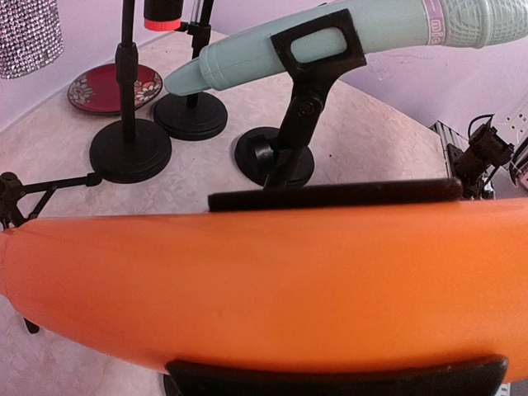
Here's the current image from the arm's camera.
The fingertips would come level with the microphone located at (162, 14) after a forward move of 17.7 cm.
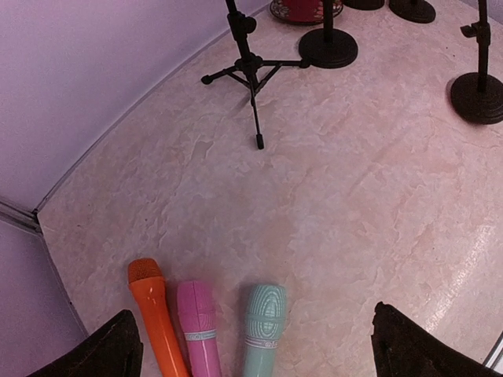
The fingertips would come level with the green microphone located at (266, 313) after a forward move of 12.4 cm.
